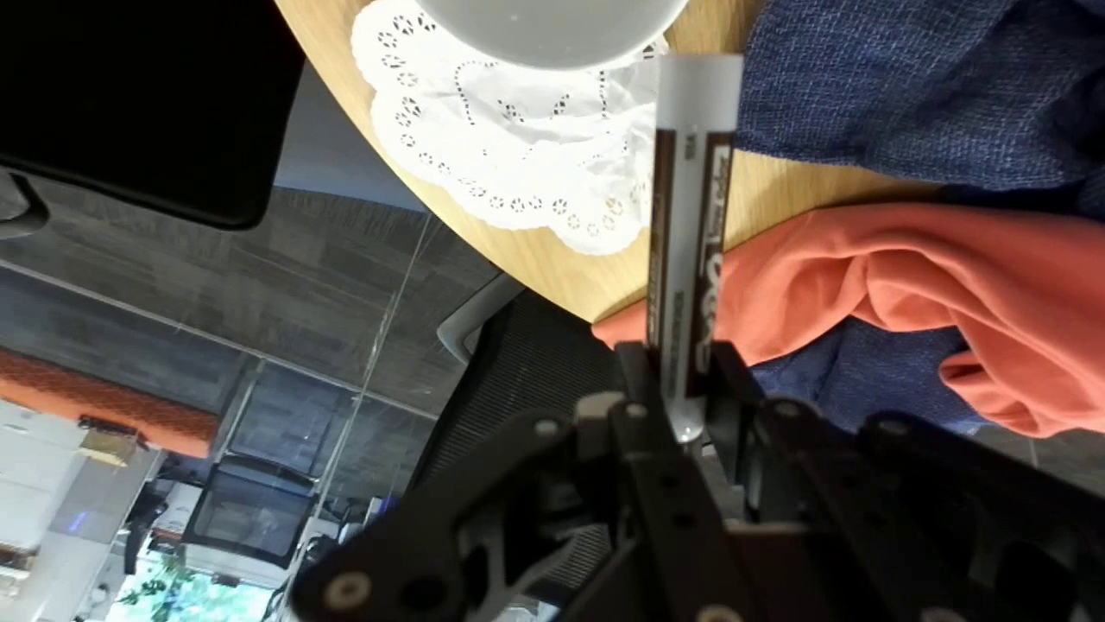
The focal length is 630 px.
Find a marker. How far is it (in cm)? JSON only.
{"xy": [700, 79], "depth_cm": 12.5}
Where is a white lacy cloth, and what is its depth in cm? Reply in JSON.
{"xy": [527, 139], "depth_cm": 42.0}
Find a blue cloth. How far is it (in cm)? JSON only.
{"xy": [865, 372], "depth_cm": 54.7}
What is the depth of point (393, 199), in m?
1.005
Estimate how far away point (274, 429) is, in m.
4.162
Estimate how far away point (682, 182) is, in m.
0.135
